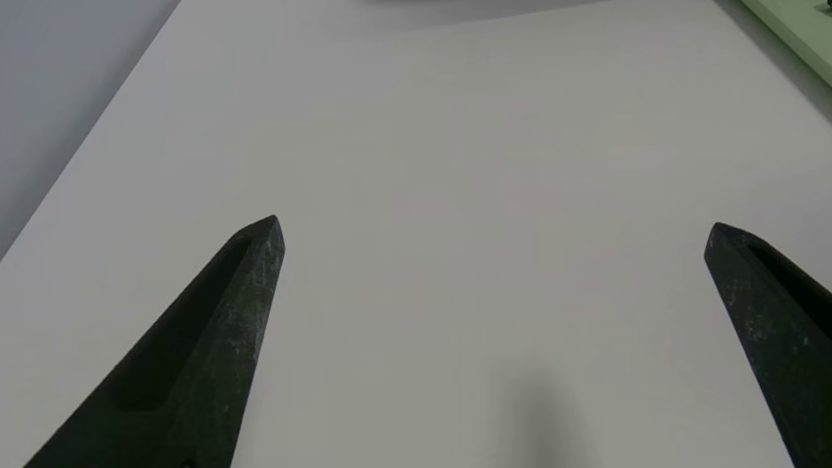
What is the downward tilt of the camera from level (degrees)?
43°
